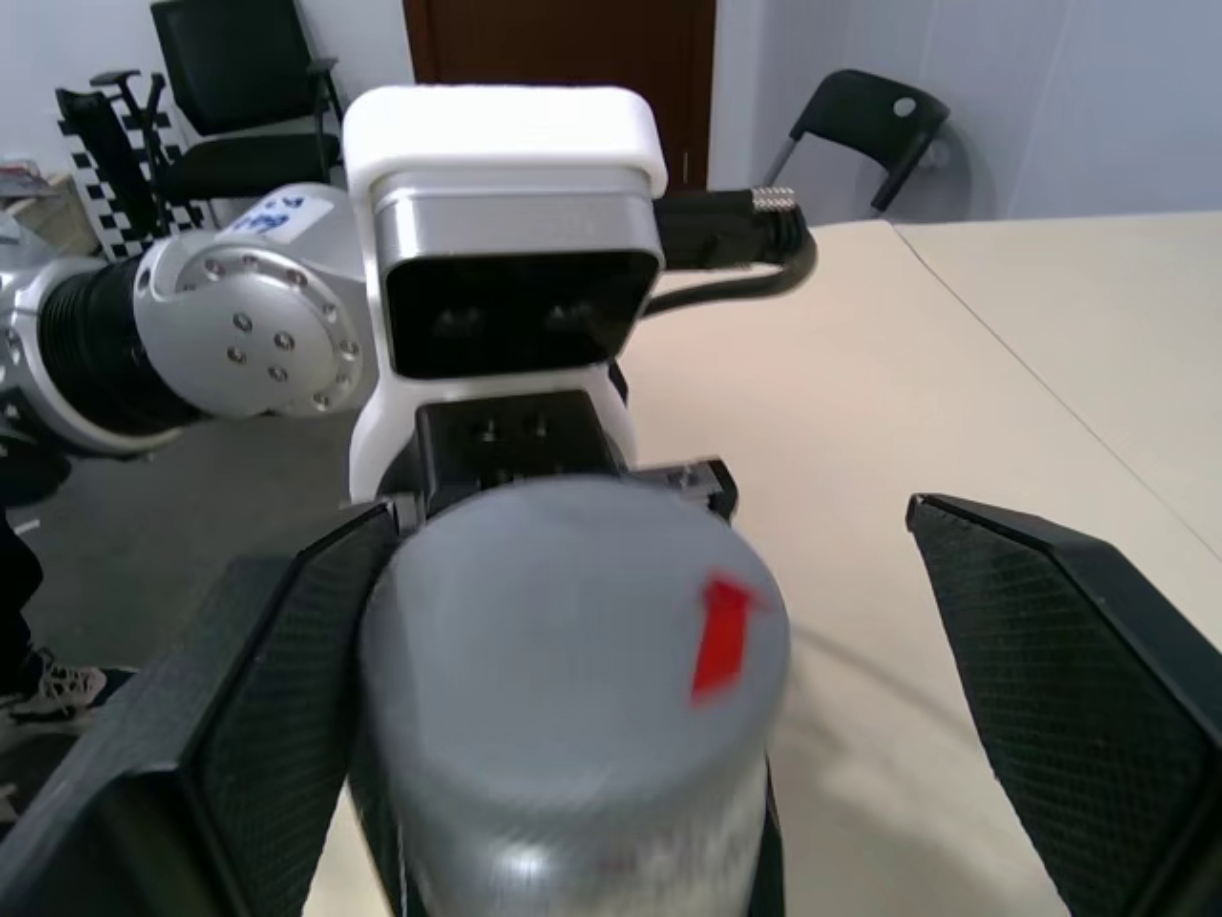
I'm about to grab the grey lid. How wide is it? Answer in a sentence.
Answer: The width across the grey lid works out to 4.5 cm.
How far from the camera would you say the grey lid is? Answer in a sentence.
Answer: The distance between the lens and the grey lid is 7.5 cm.
